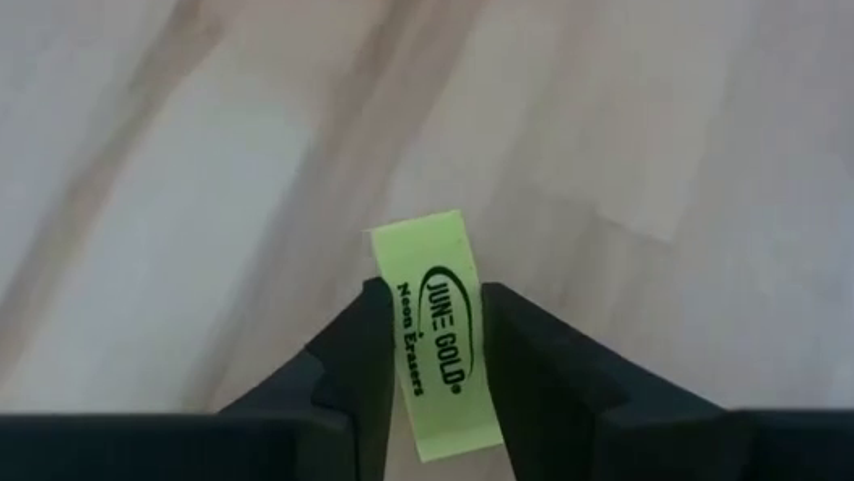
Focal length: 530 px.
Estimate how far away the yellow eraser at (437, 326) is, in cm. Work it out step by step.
Real size ≈ 4.9 cm
Edge pixels: (417, 219), (461, 452)
Size in pixels = √((461 - 417)² + (452 - 219)²) = 237 px
Depth = focal length × real size / size in pixels = 530 × 4.9 / 237 = 11.0 cm
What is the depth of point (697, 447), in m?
0.042
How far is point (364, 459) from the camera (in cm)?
6.8
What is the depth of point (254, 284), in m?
0.119
